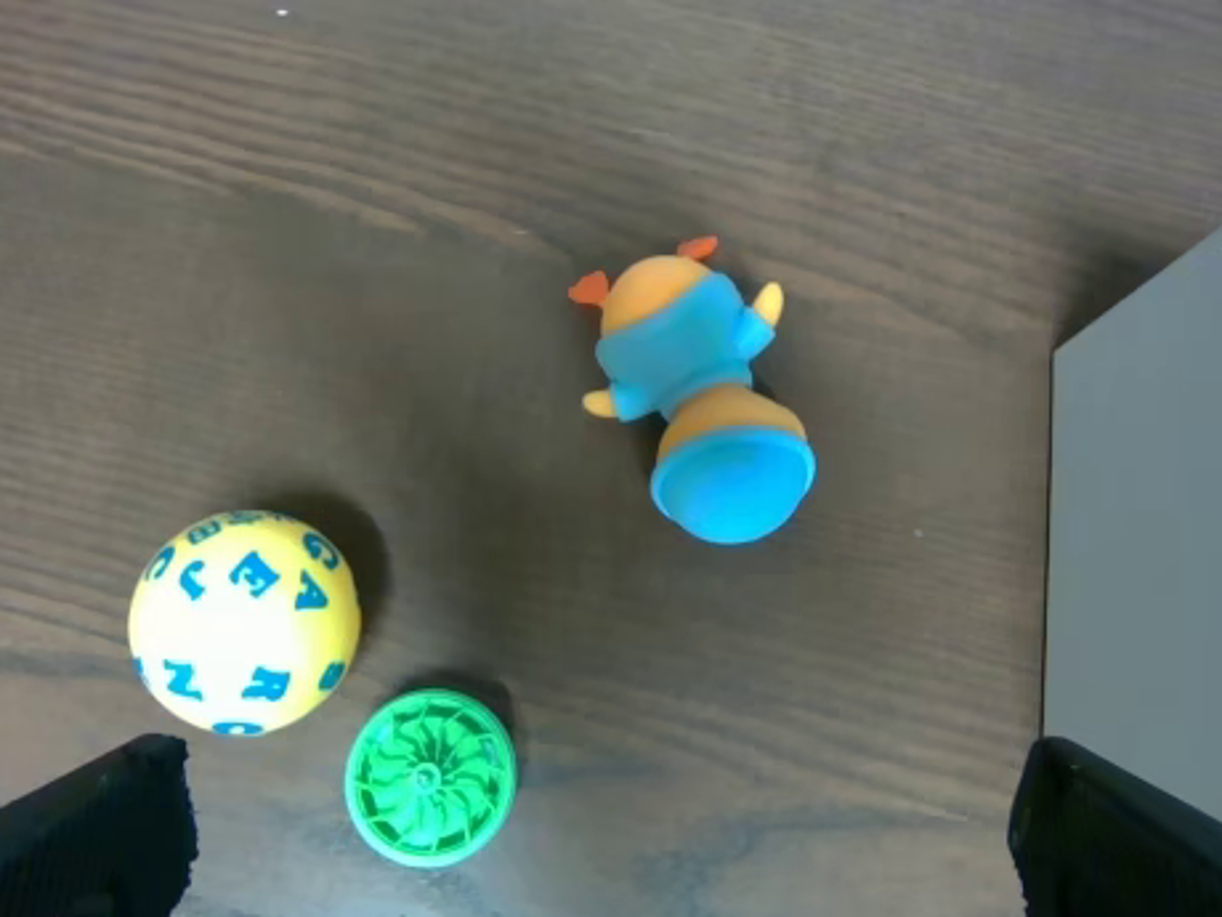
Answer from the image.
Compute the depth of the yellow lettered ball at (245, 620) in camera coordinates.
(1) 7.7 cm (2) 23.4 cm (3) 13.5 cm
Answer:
(2)
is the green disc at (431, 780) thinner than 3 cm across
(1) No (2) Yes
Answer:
(1)
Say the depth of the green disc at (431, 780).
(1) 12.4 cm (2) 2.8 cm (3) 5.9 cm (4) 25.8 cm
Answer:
(4)
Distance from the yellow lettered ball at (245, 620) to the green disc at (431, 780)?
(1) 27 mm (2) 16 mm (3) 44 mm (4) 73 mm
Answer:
(4)
